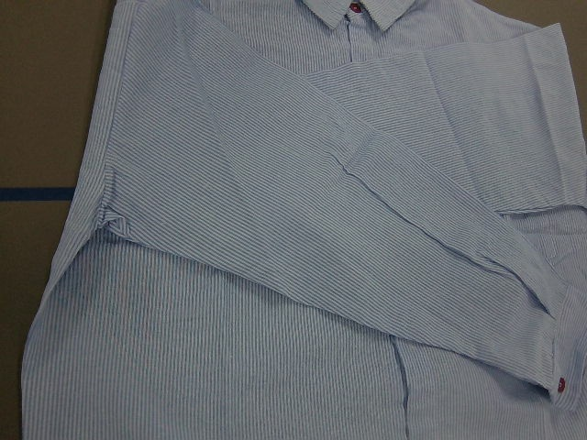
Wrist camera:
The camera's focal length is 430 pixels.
In terms of distance to the camera, which is greater: point (178, 56) or point (58, 416)?
point (178, 56)
Camera distance of point (398, 420)? No need to be exact.
329 millimeters
What's the camera depth reading for point (362, 342)? No need to be exact.
339 millimeters
Need depth of point (411, 208) from the camera. No need to be exact.
383 millimeters
Please report the distance between the lens and point (165, 365). No need to be exact.
295 millimeters
